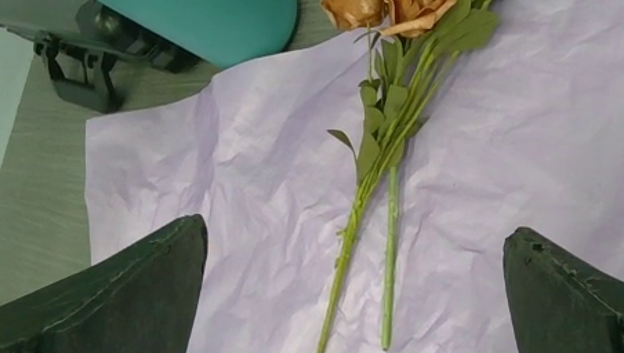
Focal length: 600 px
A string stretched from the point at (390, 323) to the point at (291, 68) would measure 223 mm.
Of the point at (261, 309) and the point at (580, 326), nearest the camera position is the point at (580, 326).
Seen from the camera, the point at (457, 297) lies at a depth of 364 mm.
